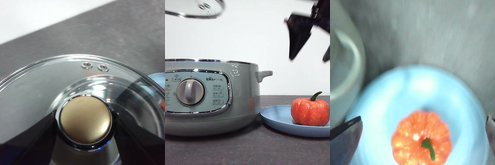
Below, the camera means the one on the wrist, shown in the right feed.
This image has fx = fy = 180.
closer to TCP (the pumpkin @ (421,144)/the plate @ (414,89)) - the pumpkin
